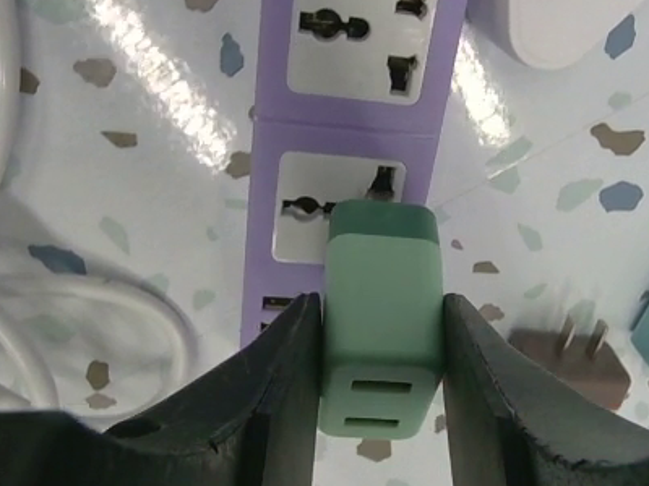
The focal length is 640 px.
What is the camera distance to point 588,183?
208 mm

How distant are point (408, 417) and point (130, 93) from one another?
0.12 m

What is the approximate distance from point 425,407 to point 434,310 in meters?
0.02

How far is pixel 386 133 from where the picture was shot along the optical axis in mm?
165

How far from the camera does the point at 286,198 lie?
0.569 ft

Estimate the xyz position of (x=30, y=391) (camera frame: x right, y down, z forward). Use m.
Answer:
(-0.086, 0.043, 0.196)

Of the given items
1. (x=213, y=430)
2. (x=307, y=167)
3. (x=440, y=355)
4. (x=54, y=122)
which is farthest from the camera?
(x=54, y=122)

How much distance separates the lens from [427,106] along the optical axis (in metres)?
0.16

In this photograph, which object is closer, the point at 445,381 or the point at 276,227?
the point at 445,381

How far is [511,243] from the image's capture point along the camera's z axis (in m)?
0.22

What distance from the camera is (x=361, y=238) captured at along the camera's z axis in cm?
14.7

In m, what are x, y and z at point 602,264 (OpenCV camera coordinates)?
(0.102, 0.008, 0.225)

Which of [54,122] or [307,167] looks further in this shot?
[54,122]

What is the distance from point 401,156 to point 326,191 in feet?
0.07

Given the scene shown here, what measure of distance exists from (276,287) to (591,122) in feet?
0.37

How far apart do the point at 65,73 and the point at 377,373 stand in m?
0.12

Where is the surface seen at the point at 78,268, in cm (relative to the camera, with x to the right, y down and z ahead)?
(-8.0, 0.8, 21.8)

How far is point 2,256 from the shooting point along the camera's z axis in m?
0.21

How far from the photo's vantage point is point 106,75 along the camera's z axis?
0.19 metres

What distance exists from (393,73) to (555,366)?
4.93 inches

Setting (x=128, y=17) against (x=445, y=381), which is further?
(x=128, y=17)

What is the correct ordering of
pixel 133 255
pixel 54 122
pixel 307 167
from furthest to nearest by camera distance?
pixel 133 255 > pixel 54 122 > pixel 307 167

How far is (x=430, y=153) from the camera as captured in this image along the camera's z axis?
0.17 meters
